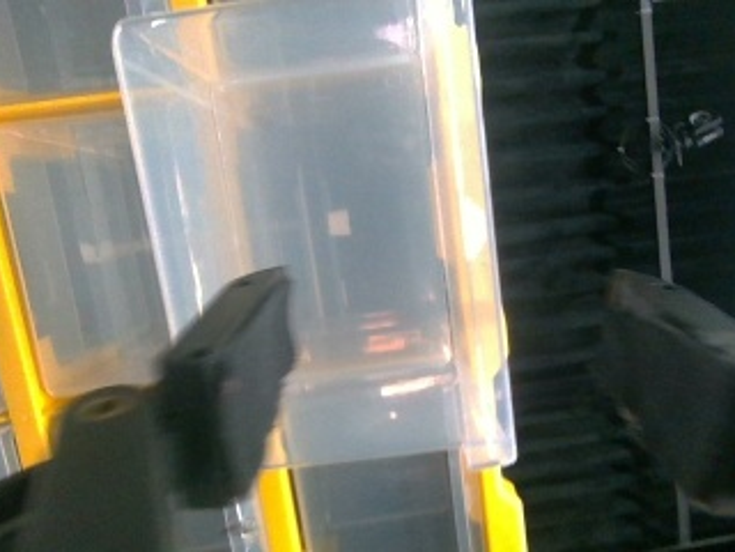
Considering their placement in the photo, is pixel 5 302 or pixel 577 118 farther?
pixel 577 118

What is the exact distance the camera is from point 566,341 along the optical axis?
2254 millimetres

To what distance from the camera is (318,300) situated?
0.681 ft

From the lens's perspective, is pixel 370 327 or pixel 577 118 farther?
pixel 577 118

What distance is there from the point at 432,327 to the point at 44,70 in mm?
181

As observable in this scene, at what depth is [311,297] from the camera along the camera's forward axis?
20.7 cm

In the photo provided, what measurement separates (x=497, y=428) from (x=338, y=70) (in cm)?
15.8

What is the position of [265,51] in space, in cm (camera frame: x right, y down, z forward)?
(-3.9, -8.7, 19.5)

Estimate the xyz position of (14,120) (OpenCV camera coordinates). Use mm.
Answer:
(-137, -60, 201)

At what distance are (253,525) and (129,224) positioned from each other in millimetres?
139

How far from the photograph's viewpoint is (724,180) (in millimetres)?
2233

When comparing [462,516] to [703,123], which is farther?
[703,123]

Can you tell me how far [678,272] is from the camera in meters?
2.261

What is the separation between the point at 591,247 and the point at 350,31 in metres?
2.295

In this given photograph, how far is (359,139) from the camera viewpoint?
0.198 meters

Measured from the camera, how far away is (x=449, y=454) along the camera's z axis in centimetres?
21.9

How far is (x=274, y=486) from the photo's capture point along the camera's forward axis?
21.9 centimetres
